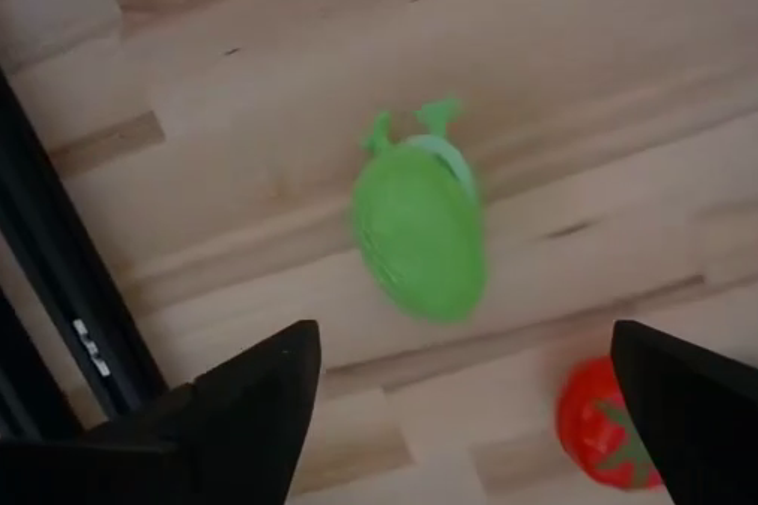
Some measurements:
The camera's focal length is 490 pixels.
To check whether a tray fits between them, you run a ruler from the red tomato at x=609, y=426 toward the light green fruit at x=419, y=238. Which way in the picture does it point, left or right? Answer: left
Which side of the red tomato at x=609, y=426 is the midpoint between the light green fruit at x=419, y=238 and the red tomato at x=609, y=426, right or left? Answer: left
